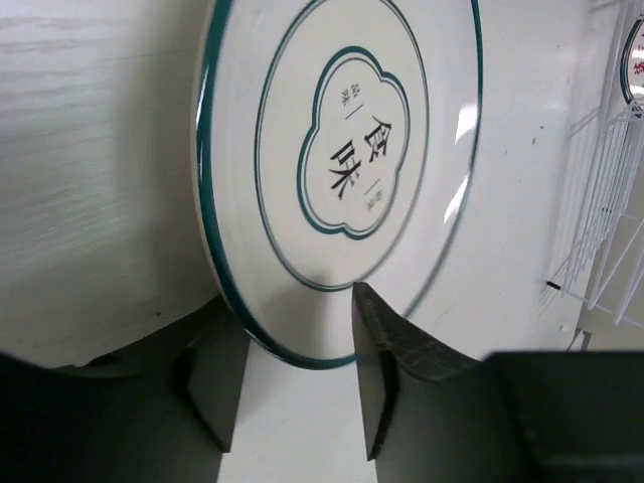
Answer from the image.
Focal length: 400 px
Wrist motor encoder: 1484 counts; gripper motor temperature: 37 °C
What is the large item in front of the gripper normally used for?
Serving food

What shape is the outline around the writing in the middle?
It is a rounded, flower-like shape with scalloped edges.

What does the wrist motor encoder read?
1484 counts

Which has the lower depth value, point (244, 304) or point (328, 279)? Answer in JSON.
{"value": "point (244, 304)"}

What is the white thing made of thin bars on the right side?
A wire rack

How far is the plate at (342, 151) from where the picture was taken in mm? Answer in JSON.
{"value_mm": 155}

